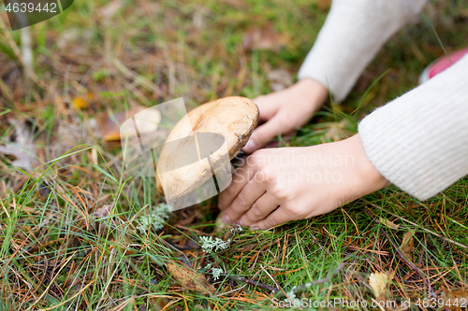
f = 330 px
1. What's the camera's distance to the mushroom? (in cm) No need to be exact.
32 cm
